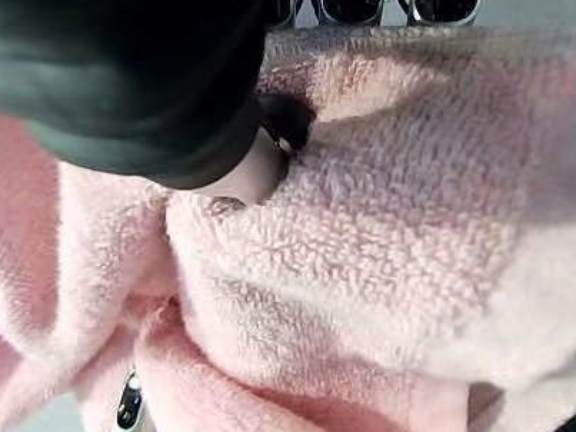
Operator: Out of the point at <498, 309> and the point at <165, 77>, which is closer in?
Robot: the point at <165, 77>
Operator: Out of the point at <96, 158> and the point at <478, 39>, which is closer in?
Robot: the point at <96, 158>
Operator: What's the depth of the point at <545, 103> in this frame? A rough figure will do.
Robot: 4 inches
